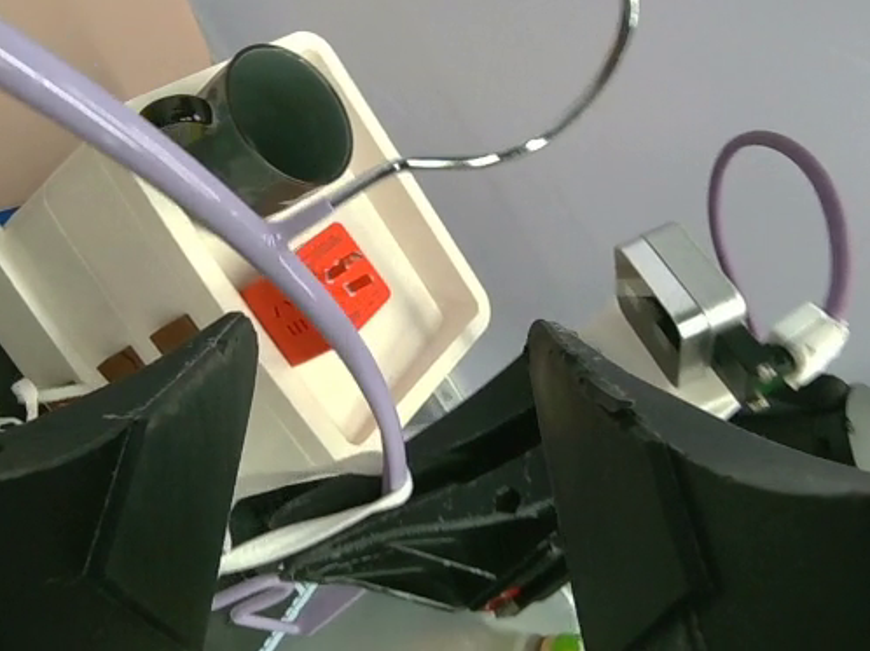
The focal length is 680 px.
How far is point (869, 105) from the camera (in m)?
0.590
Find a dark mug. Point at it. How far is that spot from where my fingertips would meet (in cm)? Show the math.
Where the fingertips would meet: pixel (395, 328), depth ≈ 14.9 cm
Dark mug: pixel (268, 124), depth ≈ 38.7 cm
Ahead = object depth - fingertip depth = 38.7 - 14.9 = 23.8 cm
Right of the fingertips ≈ -7.6 cm
Down from the fingertips ≈ -8.5 cm
Straight-line distance = √(ahead² + right² + down²) = √(23.8² + (-7.6)² + (-8.5)²) = 26.4 cm
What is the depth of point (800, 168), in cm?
59.5
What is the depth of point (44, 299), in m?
0.491
